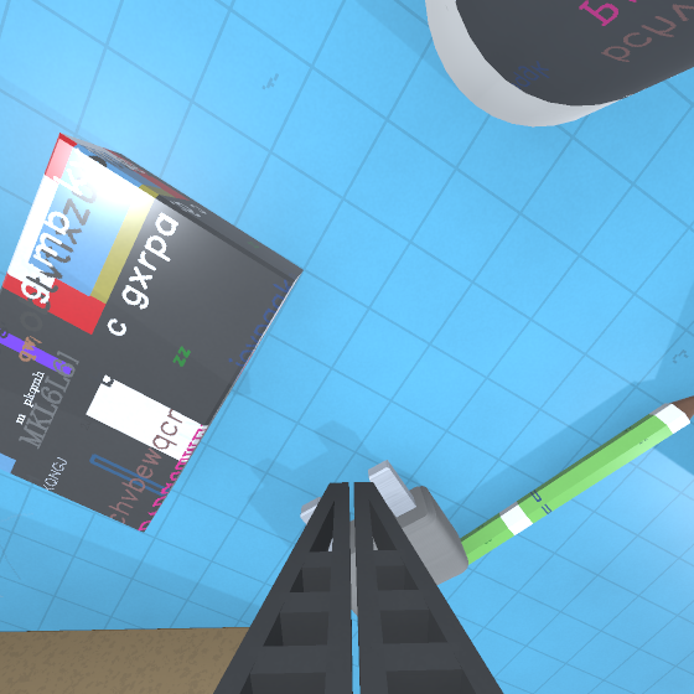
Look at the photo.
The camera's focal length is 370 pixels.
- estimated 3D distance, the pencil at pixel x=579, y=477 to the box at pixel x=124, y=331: 12.0 cm
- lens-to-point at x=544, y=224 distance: 8.9 cm
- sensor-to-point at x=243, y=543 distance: 11.6 cm
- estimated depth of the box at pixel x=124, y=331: 7.3 cm
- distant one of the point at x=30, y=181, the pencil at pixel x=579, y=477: The pencil at pixel x=579, y=477
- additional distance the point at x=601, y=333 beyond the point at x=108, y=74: 2.0 cm
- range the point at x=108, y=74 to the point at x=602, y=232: 11.6 cm
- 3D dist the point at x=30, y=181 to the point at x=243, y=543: 11.1 cm
